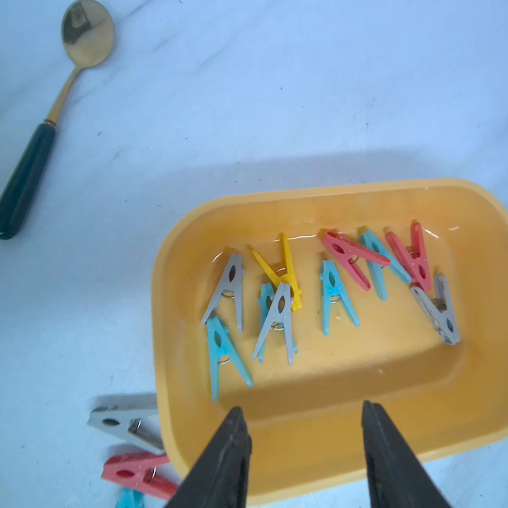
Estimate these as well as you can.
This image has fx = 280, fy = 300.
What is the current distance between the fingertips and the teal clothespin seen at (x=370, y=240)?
It measures 16.7 cm.

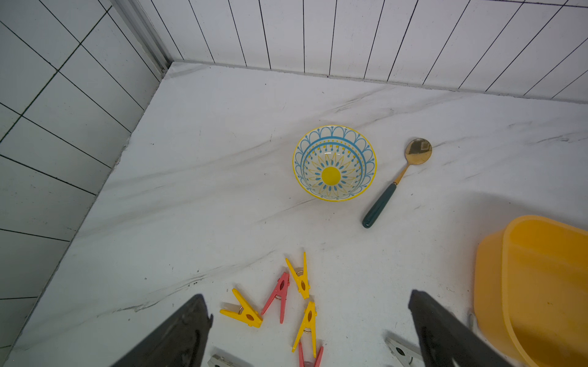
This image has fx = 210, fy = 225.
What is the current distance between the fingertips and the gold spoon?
It measures 33.5 cm.

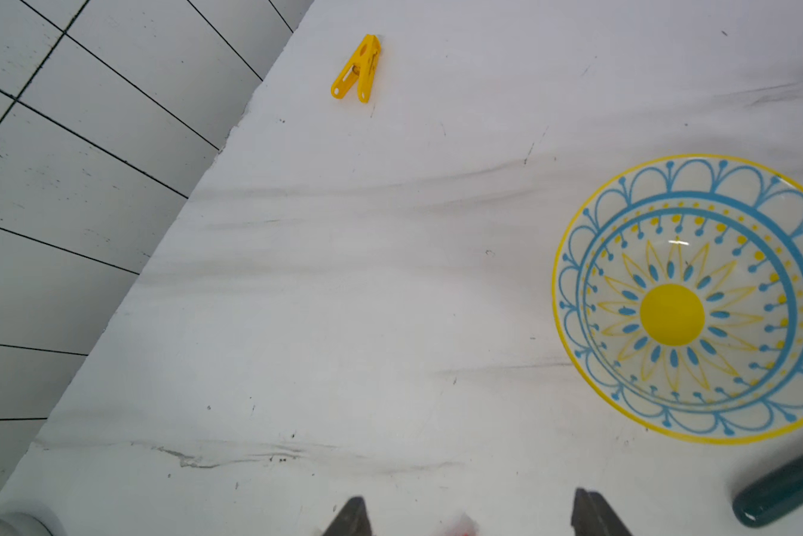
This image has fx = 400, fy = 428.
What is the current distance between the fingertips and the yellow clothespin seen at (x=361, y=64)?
It measures 31.2 cm.

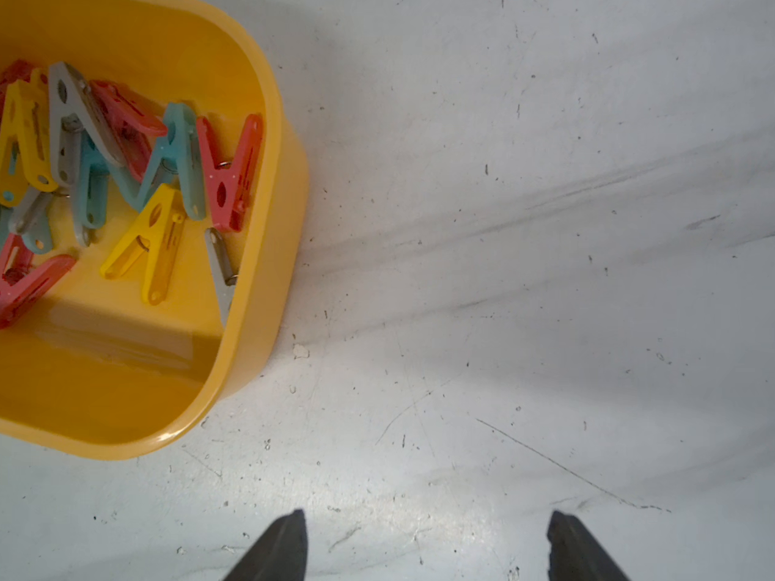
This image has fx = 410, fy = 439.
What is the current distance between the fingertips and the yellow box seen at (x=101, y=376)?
It measures 20.0 cm.

